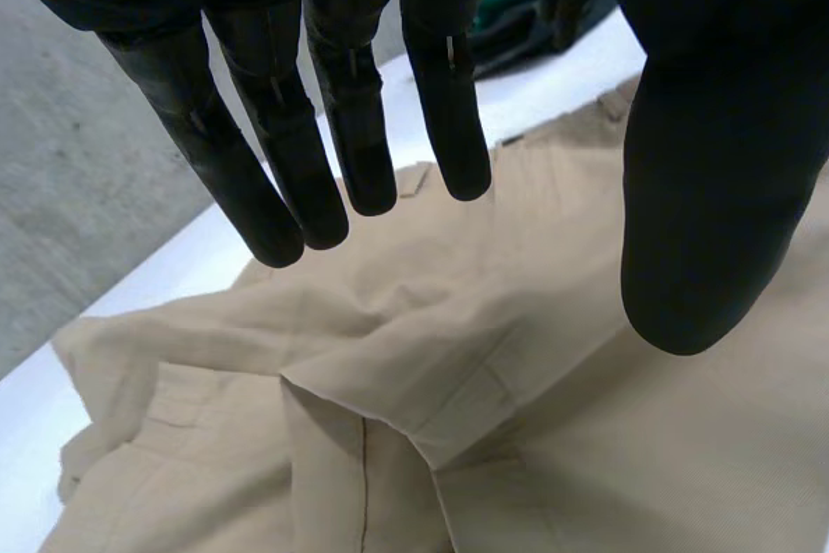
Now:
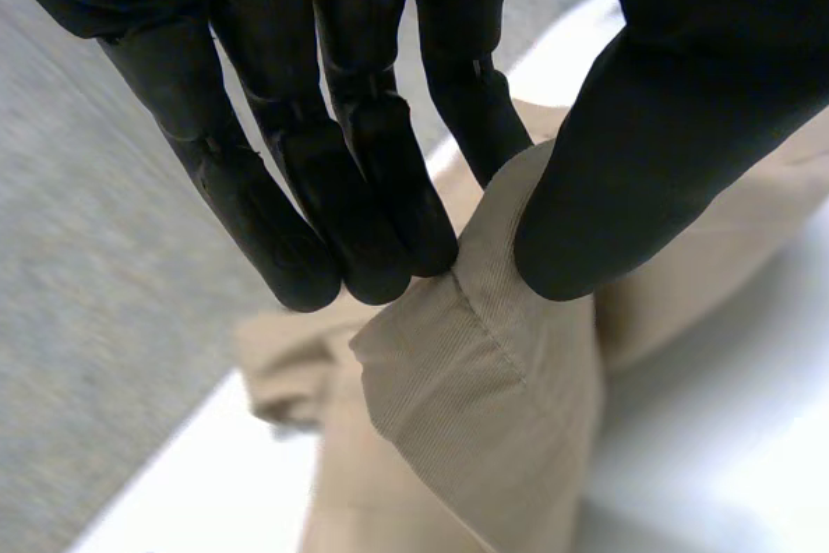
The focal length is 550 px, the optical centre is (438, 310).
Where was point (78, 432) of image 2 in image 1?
out of view
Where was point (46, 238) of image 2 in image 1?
out of view
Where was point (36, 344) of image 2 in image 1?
out of view
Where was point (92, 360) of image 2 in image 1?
out of view
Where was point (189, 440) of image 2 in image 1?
out of view
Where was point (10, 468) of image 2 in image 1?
out of view
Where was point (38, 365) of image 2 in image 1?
out of view
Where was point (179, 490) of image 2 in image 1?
out of view
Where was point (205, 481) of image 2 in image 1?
out of view
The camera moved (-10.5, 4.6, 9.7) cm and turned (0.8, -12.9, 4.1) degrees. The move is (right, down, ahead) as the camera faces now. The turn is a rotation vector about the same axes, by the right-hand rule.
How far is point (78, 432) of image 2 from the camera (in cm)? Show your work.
Same point in image 1: out of view, so can't triangulate
Depth ~ 53.7 cm
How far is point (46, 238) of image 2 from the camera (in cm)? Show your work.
Same point in image 1: out of view, so can't triangulate
Depth ~ 51.6 cm
